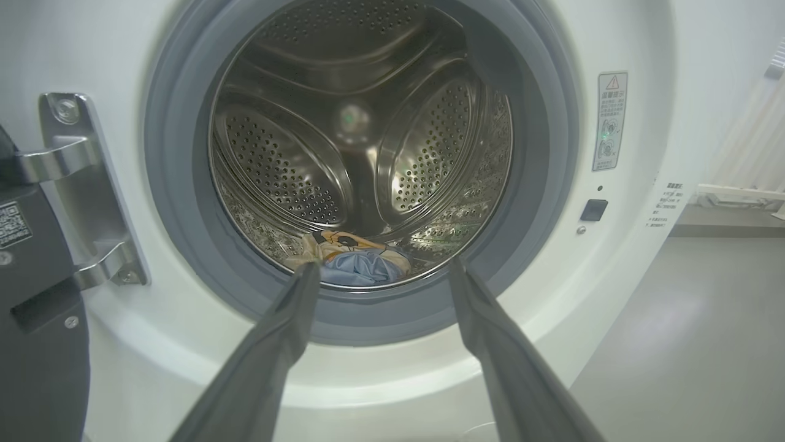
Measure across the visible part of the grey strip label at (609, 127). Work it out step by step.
True size ≈ 7.8 cm
Opposite edges: (606, 169), (613, 72)
Size in pixels = √((613 - 606)² + (169 - 72)²) = 97 px
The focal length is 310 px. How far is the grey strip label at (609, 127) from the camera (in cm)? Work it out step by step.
Depth = focal length · true size / size in pixels = 310 · 7.8 / 97 = 24.9 cm
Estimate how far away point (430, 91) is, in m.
0.482
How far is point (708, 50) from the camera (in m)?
0.200
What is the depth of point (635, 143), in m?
0.244
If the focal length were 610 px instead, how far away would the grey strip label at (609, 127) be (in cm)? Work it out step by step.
Depth = focal length · true size / size in pixels = 610 · 7.8 / 97 = 49.1 cm
